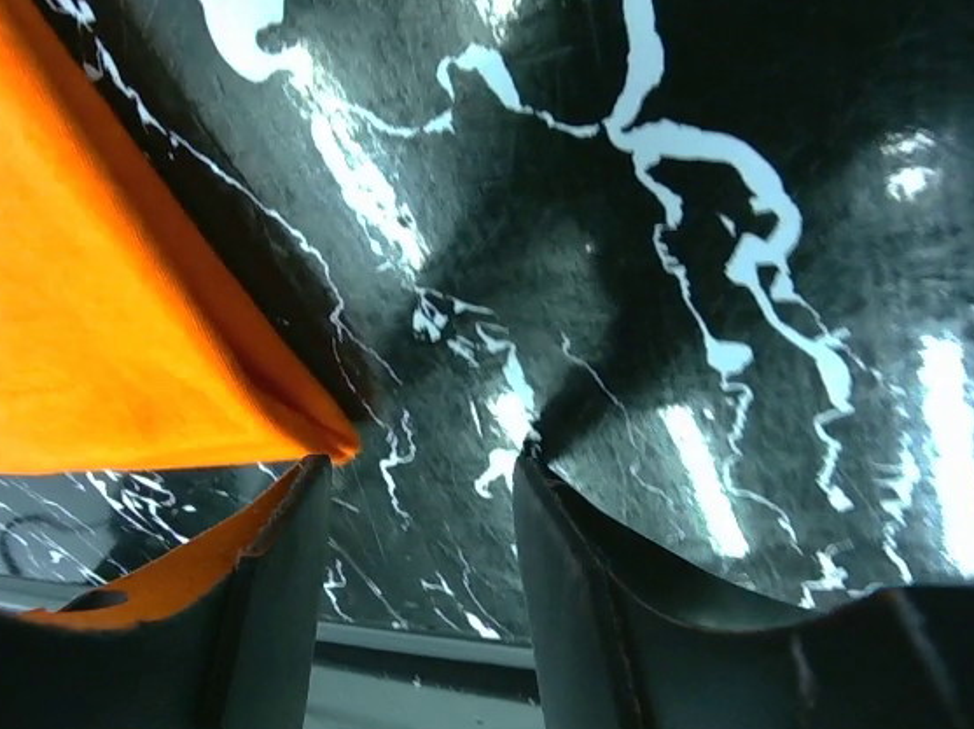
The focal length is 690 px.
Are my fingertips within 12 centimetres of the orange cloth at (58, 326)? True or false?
true
